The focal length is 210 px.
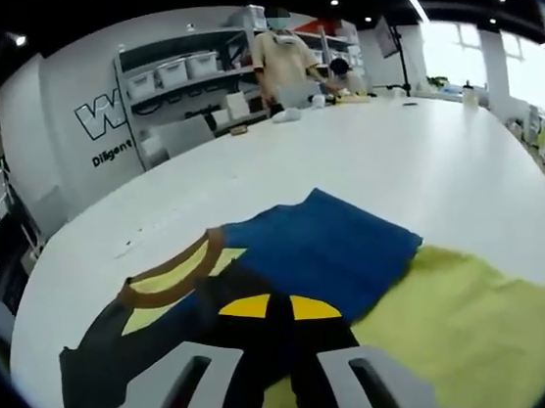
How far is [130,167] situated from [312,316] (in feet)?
8.289

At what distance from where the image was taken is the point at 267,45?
1.357 metres

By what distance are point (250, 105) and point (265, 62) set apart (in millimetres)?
1095

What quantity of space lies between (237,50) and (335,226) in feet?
10.363

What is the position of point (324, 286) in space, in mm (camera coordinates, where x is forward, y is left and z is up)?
(140, -38, -60)

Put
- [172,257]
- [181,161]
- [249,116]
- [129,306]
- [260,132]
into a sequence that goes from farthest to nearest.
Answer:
1. [249,116]
2. [260,132]
3. [181,161]
4. [172,257]
5. [129,306]

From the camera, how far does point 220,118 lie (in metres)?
2.012

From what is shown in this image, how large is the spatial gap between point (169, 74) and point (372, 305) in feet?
6.940

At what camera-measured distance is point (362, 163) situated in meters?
0.316

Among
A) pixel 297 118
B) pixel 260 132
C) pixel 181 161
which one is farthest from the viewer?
pixel 297 118

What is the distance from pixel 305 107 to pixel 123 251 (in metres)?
1.305

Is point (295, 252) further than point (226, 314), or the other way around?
point (295, 252)

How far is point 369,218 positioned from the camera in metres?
0.179

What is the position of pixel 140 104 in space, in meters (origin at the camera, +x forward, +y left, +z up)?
(1.681, 1.399, 1.044)

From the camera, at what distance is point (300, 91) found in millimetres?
1239

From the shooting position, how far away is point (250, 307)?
0.091 meters

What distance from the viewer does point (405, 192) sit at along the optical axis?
22.0cm

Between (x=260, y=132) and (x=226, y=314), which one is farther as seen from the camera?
(x=260, y=132)

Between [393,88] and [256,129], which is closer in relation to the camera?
[256,129]

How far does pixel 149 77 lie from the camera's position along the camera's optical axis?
1.396 meters

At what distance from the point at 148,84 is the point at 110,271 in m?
1.906

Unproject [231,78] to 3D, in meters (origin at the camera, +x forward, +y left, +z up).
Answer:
(2.466, 0.581, 1.727)

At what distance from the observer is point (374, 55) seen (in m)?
3.539
